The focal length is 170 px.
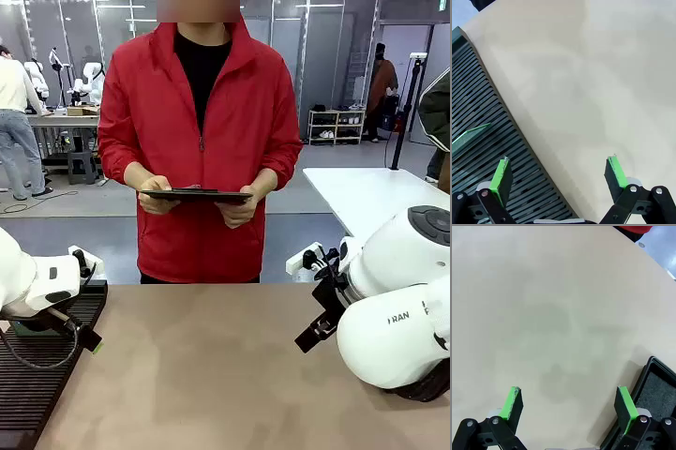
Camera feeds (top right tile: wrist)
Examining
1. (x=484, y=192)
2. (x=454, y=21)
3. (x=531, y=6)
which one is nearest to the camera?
(x=484, y=192)

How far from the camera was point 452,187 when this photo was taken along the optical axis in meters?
0.23

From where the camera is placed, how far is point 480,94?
245mm

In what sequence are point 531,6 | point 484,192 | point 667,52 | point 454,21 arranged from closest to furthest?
point 484,192 → point 667,52 → point 531,6 → point 454,21

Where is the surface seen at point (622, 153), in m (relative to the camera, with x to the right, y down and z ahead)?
(0.086, 0.061, 0.235)

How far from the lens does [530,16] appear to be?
0.28 metres

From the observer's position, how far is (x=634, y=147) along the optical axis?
235 mm

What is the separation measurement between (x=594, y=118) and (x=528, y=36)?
0.18m

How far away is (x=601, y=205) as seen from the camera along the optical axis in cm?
22.6

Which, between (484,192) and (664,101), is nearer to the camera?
(484,192)

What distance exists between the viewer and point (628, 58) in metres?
0.26

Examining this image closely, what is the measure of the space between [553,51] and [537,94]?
0.08m

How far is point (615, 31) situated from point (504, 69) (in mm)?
203

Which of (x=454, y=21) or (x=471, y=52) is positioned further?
(x=454, y=21)

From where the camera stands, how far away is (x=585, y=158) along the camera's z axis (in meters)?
0.24

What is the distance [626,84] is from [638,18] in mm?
142

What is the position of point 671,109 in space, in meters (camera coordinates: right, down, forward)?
(0.175, -0.005, 0.237)

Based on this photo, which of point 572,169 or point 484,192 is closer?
point 484,192

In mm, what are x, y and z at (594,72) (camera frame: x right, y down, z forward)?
(48, -61, 256)

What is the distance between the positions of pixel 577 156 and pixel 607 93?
0.10 m

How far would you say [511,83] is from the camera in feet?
0.87

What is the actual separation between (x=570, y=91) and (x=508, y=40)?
0.15 meters

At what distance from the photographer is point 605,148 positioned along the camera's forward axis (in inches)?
9.38
